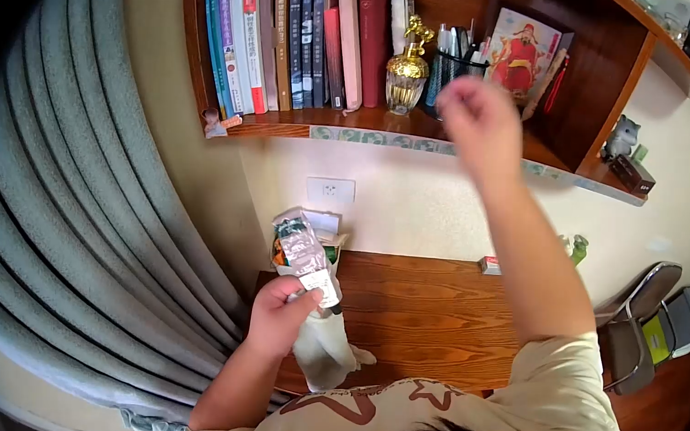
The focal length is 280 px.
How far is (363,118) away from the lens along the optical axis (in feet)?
1.343

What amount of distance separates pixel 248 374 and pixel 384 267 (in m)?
0.653

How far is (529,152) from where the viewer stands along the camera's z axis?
455 millimetres

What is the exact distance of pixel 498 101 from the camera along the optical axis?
8.94 inches

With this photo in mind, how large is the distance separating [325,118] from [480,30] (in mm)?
302

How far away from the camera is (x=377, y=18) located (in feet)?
1.037

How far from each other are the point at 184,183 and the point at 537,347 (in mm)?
738

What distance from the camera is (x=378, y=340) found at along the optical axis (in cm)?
71.7

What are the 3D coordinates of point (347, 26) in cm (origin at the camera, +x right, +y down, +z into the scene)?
(-0.8, -24.5, 30.3)

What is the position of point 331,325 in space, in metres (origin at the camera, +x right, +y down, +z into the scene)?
(-0.022, 0.147, 0.358)

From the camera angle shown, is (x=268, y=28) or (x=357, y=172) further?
(x=357, y=172)

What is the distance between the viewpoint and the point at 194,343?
1.570 ft

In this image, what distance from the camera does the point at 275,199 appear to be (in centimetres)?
77.6

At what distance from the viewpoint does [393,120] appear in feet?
1.319

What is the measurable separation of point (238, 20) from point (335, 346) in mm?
465

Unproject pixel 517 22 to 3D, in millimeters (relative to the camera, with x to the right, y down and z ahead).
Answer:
(269, -348, 327)

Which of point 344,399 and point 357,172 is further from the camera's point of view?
point 357,172

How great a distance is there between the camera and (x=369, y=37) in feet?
1.063

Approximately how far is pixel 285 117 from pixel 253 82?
0.076 meters

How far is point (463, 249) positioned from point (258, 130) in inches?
27.35
